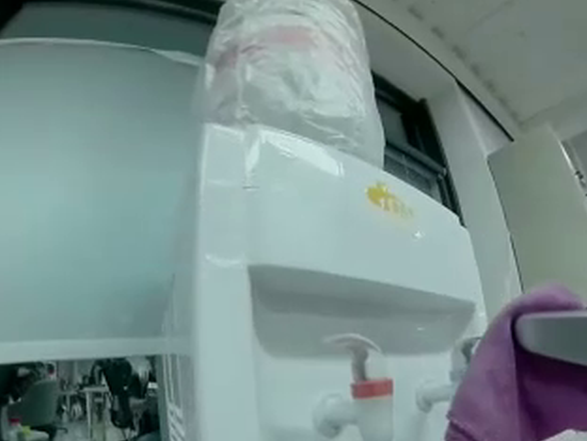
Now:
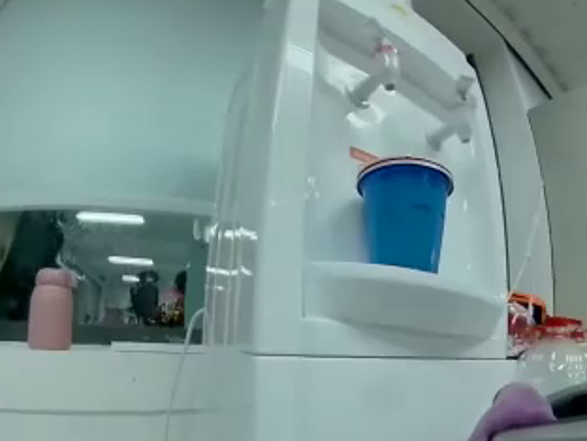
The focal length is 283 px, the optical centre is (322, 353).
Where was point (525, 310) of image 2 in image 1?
hidden
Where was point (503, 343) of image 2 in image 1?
out of view
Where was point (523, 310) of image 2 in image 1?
hidden
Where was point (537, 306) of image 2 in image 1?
hidden
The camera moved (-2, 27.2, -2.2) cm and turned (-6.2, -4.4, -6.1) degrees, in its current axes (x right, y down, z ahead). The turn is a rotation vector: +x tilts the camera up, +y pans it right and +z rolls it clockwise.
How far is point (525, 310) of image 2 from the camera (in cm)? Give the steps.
Same point in image 1: hidden, so can't triangulate
Estimated depth ≈ 111.8 cm
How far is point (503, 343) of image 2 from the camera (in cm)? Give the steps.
Same point in image 1: out of view, so can't triangulate
Estimated depth ≈ 29.3 cm
